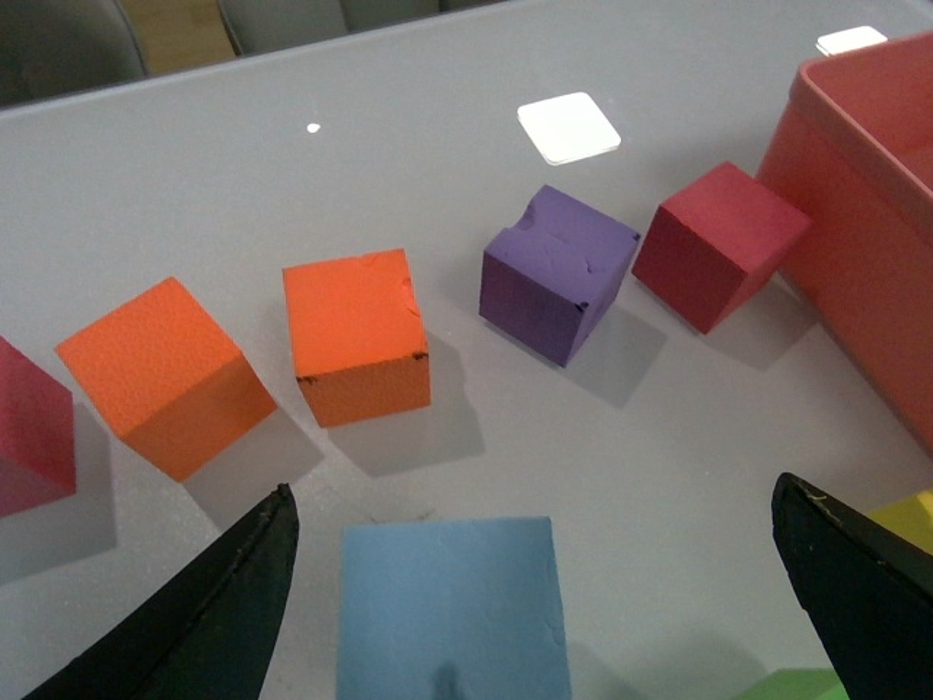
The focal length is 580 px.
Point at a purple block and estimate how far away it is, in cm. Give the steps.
Pixel: (556, 269)
Edge pixels: (511, 334), (591, 207)
Size in the image = √((591 − 511)² + (334 − 207)²) = 150 px
True size ≈ 7.9 cm
Distance from the camera = focal length × true size / size in the image = 580 × 7.9 / 150 = 30.5 cm
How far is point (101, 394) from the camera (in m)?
0.239
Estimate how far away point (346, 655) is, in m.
0.146
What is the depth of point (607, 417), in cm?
31.4
